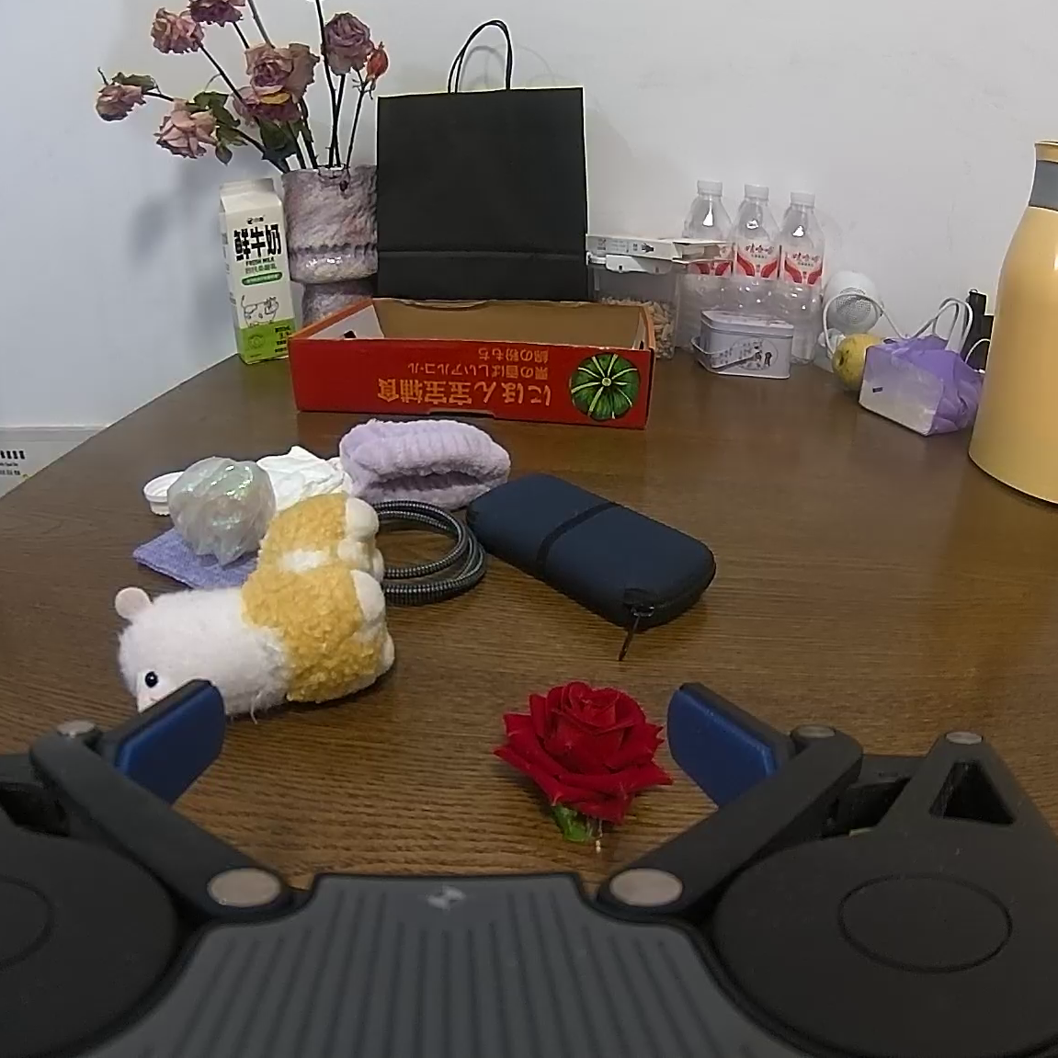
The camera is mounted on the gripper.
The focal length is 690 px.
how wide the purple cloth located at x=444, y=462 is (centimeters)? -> Roughly 5.1 centimeters
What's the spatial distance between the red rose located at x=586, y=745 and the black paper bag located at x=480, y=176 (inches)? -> Roughly 27.3 inches
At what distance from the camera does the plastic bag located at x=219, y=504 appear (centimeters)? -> Roughly 35.8 centimeters
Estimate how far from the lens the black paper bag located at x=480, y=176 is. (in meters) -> Roughly 0.719 meters
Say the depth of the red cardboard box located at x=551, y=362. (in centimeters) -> Roughly 55.4 centimeters
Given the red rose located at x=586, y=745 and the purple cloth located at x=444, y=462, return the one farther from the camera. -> The purple cloth
